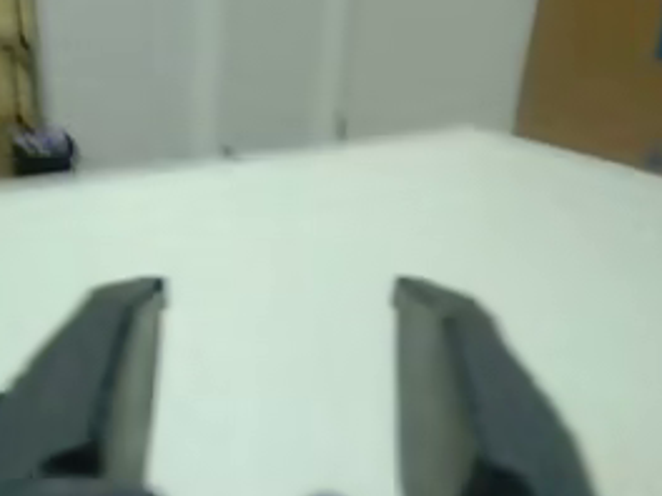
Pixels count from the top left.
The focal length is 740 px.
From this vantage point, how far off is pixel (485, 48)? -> 94.5 inches
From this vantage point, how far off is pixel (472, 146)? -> 33.7 inches
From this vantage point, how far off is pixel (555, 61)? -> 71.1 inches
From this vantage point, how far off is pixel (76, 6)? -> 104.9 inches
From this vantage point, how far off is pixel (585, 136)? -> 69.4 inches
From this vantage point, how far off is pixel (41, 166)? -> 106.2 inches
